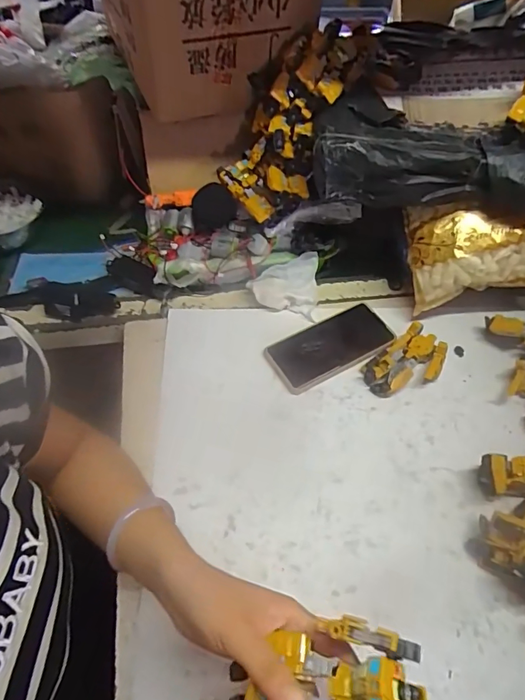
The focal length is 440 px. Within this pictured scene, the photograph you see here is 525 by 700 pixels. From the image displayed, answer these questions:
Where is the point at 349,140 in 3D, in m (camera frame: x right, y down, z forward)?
(0.094, -0.227, 0.477)

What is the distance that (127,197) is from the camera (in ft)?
2.357

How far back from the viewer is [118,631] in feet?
1.265

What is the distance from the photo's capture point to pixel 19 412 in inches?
12.67

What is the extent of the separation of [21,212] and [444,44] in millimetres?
626

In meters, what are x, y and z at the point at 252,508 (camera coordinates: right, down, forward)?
(-0.010, 0.159, 0.442)

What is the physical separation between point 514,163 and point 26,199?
630 millimetres

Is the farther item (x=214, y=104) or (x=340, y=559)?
(x=214, y=104)

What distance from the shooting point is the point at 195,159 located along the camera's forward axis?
1.955ft

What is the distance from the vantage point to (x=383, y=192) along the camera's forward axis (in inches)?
19.68

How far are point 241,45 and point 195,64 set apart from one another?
0.189ft

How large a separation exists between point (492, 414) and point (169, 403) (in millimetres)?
392

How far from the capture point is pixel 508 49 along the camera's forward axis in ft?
1.863

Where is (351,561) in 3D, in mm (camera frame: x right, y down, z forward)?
(88, 210, 437)

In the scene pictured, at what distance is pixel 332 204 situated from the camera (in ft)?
1.781

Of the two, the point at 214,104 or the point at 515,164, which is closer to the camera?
the point at 515,164

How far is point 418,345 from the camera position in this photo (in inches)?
22.06

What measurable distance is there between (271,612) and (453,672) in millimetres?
221

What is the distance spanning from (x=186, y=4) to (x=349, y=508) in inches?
21.51

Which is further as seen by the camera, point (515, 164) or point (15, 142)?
point (15, 142)

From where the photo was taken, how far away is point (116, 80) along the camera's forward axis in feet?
1.975

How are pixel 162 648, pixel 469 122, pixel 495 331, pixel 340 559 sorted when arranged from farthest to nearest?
pixel 495 331 > pixel 469 122 > pixel 340 559 > pixel 162 648

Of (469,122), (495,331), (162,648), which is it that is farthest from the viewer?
(495,331)
